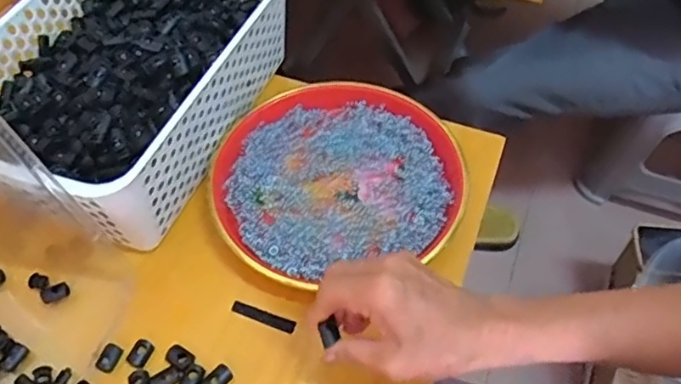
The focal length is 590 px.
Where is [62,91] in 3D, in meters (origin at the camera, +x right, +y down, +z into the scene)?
(-0.238, -0.086, 0.500)

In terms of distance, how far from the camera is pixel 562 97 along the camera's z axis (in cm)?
83.4

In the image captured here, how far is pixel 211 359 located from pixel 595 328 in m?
0.271

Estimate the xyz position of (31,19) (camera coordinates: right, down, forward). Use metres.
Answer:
(-0.280, -0.156, 0.530)

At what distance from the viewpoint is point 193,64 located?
511 millimetres

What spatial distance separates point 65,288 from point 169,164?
134 millimetres

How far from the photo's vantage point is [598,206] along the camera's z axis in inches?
44.22

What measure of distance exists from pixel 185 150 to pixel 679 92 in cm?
68.9

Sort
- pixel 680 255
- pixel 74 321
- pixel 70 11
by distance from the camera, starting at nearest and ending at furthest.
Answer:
1. pixel 74 321
2. pixel 70 11
3. pixel 680 255

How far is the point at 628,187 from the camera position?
3.590 feet

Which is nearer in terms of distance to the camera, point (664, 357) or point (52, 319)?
point (664, 357)

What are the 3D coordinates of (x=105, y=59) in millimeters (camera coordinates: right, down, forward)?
(-204, -115, 508)

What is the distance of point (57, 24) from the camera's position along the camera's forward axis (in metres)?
0.555

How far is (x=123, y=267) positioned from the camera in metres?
0.487

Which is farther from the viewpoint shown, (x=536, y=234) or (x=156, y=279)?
(x=536, y=234)

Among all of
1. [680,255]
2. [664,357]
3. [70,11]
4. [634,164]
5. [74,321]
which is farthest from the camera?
[634,164]

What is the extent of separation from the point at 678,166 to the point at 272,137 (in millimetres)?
964

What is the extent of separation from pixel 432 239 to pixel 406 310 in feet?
0.500

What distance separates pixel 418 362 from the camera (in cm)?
34.6

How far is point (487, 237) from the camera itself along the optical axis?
1018 mm

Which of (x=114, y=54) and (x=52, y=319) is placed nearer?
(x=52, y=319)

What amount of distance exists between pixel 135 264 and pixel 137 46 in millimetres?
190

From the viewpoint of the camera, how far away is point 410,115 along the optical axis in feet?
1.834
